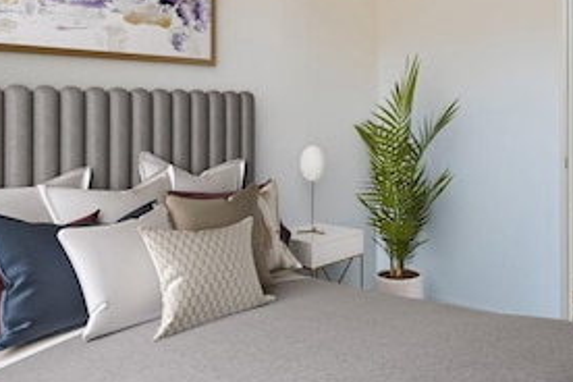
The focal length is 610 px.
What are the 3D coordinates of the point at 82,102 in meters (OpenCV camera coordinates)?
(-0.76, -0.35, 2.60)

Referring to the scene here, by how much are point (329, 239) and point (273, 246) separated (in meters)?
0.61

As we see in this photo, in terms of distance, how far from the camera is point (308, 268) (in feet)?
10.2

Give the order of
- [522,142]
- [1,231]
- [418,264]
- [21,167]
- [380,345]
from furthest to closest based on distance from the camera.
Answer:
[418,264]
[522,142]
[21,167]
[1,231]
[380,345]

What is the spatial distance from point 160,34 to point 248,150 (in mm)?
691

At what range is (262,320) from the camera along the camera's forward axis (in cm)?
201

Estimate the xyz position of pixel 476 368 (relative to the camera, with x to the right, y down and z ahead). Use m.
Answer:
(0.47, 0.44, 1.50)

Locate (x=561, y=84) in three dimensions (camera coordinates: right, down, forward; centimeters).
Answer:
(146, -57, 301)

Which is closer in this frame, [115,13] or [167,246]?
[167,246]

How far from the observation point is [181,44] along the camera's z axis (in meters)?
2.97

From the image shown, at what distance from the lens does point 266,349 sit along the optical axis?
5.78ft

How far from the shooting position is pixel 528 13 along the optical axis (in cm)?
312

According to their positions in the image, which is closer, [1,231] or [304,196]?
[1,231]

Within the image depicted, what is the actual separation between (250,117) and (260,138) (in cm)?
18

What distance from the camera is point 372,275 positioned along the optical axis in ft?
13.1

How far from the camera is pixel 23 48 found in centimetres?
255

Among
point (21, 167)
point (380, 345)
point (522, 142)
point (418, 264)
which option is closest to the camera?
point (380, 345)

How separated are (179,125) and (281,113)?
72 centimetres

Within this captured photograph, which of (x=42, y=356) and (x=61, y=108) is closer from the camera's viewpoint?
(x=42, y=356)

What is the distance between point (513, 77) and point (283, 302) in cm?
191

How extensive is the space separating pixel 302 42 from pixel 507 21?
1.18m

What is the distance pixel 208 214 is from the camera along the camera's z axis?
2.30m

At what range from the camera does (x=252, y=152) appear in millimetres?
3233
